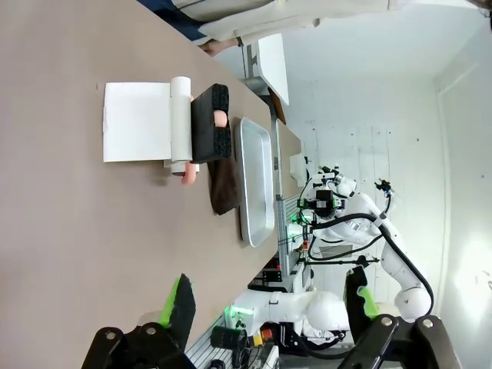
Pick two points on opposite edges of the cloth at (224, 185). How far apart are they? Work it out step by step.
Real span ≈ 6.6 cm
Edges: (209, 187), (238, 184)
Span in pixels = √((238 - 209)² + (187 - 184)²) = 29 px
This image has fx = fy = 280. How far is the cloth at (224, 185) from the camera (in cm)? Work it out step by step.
Distance = focal length · real span / span in pixels = 280 · 6.6 / 29 = 63.7 cm
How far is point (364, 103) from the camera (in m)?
3.269
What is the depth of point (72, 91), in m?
0.259
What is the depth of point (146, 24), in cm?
37.8
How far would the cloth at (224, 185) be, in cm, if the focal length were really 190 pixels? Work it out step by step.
Distance = focal length · real span / span in pixels = 190 · 6.6 / 29 = 43.2 cm
